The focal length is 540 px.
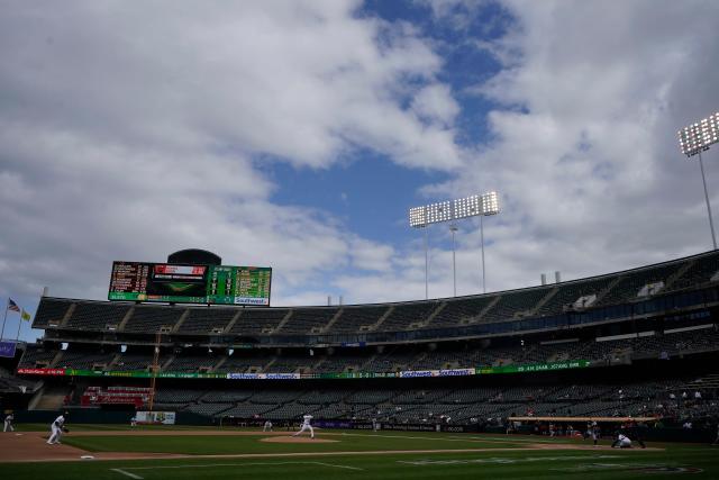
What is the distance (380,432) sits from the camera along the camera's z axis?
59.1 meters

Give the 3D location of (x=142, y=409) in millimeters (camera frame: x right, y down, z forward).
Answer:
(-30990, 24184, 77000)

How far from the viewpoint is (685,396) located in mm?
52125

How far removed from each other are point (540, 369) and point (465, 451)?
123 feet

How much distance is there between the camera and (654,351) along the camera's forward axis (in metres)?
57.1

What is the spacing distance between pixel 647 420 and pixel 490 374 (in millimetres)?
27192

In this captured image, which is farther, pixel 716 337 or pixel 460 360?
pixel 460 360

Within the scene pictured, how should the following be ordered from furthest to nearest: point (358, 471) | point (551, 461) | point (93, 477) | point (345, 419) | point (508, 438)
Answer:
point (345, 419)
point (508, 438)
point (551, 461)
point (358, 471)
point (93, 477)

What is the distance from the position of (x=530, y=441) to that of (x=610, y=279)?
33441mm

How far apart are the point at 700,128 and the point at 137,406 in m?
80.5

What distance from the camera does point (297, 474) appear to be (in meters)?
18.9

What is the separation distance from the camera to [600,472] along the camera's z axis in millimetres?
19531

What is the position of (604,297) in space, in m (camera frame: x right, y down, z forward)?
(29.74, 6.94, 65.44)

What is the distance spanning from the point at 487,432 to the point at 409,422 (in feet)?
35.6

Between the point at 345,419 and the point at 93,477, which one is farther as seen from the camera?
the point at 345,419

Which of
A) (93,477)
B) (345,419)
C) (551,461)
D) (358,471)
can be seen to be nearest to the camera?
(93,477)

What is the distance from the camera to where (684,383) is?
54781 millimetres

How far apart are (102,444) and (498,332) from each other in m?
53.3

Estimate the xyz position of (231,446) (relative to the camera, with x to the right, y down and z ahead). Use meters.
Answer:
(-7.97, 12.92, 33.75)

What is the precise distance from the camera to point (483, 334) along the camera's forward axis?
74812mm

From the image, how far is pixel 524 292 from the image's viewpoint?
3041 inches

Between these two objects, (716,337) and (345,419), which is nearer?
(716,337)

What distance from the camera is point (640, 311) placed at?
199 ft
